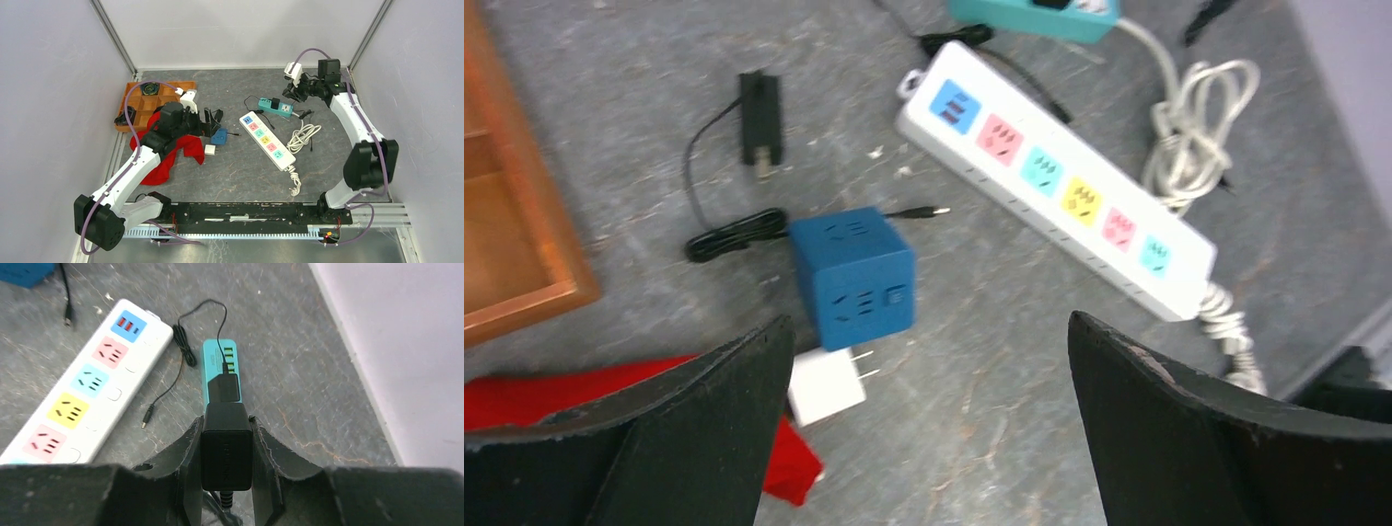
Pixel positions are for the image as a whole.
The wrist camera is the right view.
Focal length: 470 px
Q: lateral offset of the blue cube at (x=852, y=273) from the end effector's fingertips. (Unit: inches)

1.7 left

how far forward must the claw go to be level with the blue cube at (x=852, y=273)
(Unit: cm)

7.8

